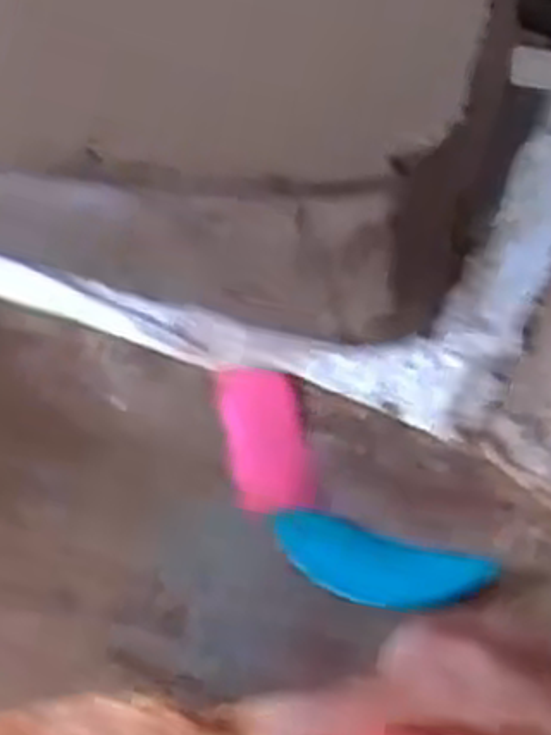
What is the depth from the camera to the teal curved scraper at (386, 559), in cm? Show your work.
Opposite edges: (272, 521), (496, 582)
Physical size across the view ≈ 12.7 cm
Size in the image = √((496 − 272)² + (582 − 521)²) = 232 px
Focal length ≈ 1320 px
Distance from the camera = focal length × physical size / size in the image = 1320 × 12.7 / 232 = 72.3 cm
